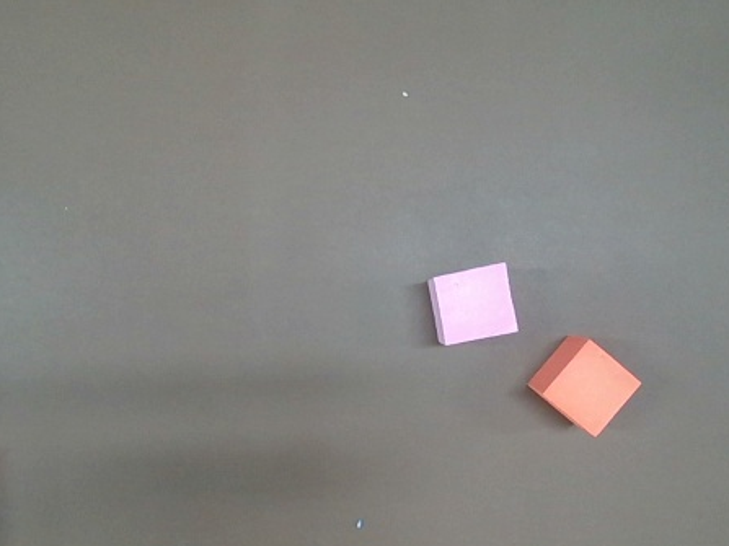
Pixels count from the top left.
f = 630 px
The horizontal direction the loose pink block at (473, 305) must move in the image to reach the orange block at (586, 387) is right.
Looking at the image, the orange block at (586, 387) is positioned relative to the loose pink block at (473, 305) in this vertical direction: down.
